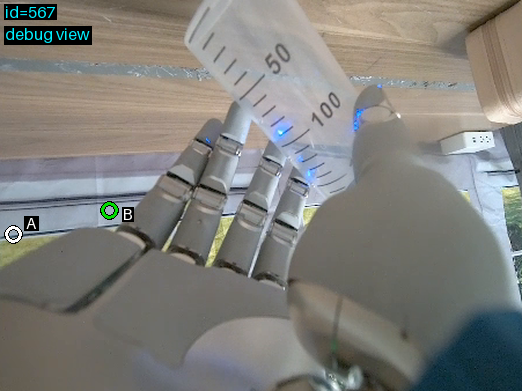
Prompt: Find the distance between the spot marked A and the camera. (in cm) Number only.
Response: 42.1

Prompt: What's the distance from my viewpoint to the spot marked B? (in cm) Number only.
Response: 46.8

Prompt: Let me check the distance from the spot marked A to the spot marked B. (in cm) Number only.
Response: 13.9

